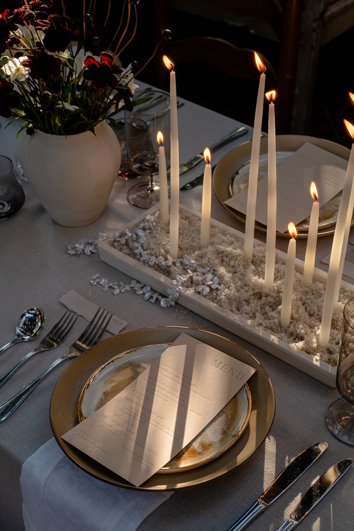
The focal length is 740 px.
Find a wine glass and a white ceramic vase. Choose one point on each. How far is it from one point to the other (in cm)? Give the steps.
Wine glass: at (147, 143), depth: about 122.4 cm
White ceramic vase: at (71, 172), depth: about 114.1 cm
Offset across the image: about 12.7 cm
Depth offset = 122.4 - 114.1 = 8.3 cm
Distance = sqrt(offset across the image^2 + depth offset^2) = sqrt(12.7^2 + 8.3^2) = 15.2 cm
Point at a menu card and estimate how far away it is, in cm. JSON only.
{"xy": [160, 410], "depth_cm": 92.3}
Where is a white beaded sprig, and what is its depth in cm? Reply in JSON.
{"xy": [137, 240], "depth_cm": 116.2}
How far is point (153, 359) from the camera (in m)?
0.985
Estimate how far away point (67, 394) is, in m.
0.944
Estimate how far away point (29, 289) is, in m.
1.126
